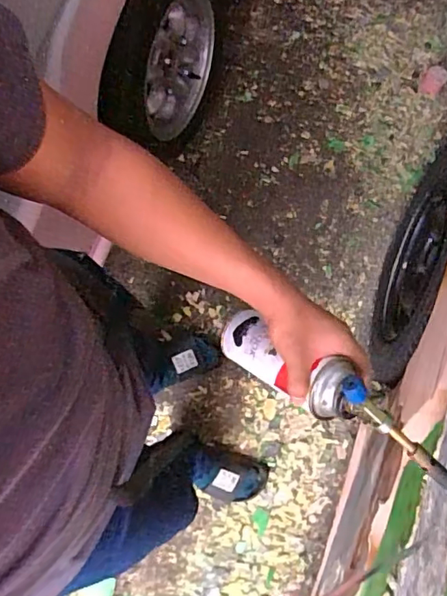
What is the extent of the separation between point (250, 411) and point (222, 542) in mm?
307

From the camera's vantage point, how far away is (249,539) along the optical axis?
50.36 inches

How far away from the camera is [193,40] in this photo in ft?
3.62

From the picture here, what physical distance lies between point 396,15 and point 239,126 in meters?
0.55

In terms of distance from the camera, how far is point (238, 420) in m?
1.30

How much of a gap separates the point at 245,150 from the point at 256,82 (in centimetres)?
19.8

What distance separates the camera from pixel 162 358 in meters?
1.31

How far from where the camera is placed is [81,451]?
357 mm

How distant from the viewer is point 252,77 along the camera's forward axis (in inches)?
53.13

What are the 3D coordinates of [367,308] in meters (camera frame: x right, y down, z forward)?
(0.394, 0.012, 1.296)

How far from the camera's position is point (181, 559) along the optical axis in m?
1.29

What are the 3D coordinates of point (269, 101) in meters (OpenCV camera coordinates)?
(0.142, -0.557, 1.344)

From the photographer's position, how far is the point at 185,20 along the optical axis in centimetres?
104.9

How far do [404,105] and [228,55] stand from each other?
19.98 inches

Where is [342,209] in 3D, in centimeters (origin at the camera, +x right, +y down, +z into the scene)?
(33.6, -25.2, 131.5)

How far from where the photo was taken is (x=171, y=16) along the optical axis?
39.54 inches
